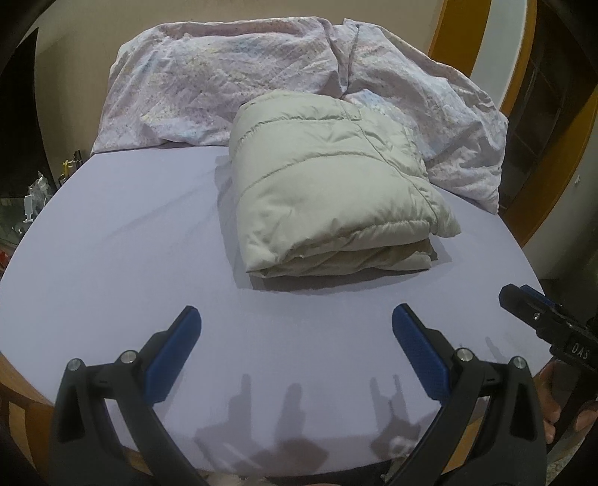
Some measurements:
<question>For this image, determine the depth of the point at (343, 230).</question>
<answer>Maybe 195 mm.</answer>
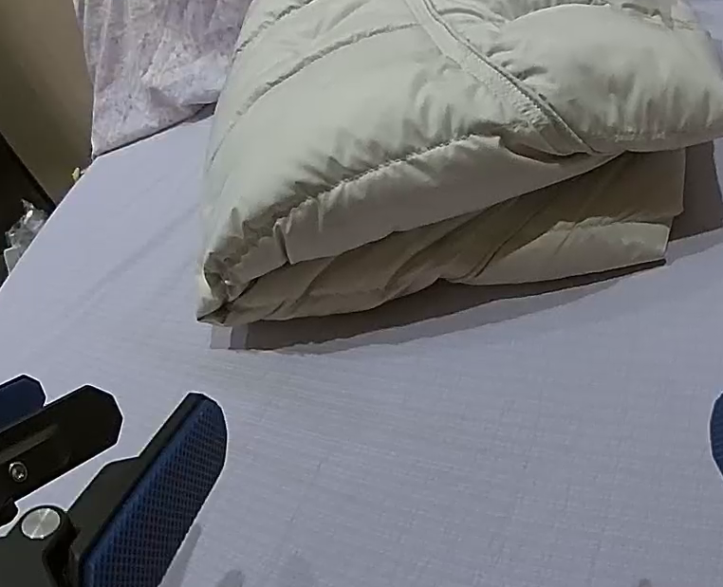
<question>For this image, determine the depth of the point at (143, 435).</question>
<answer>Maybe 334 mm.</answer>
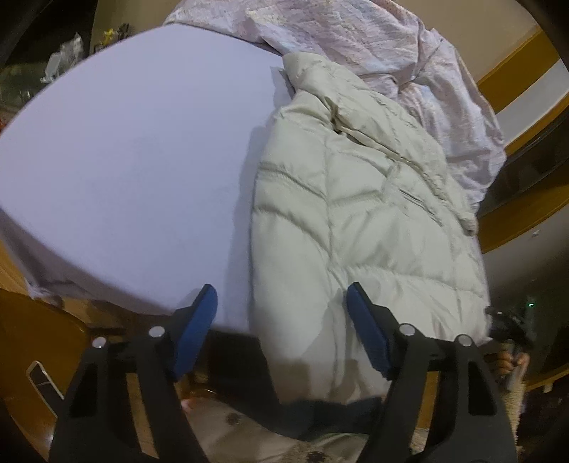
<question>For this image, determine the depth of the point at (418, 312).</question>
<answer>Maybe 125 mm.</answer>
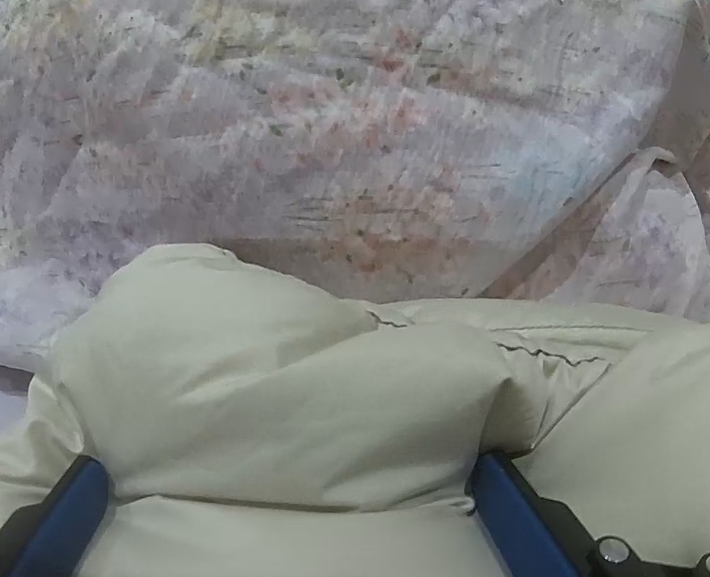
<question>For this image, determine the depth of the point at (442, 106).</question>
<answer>Maybe 141 mm.</answer>
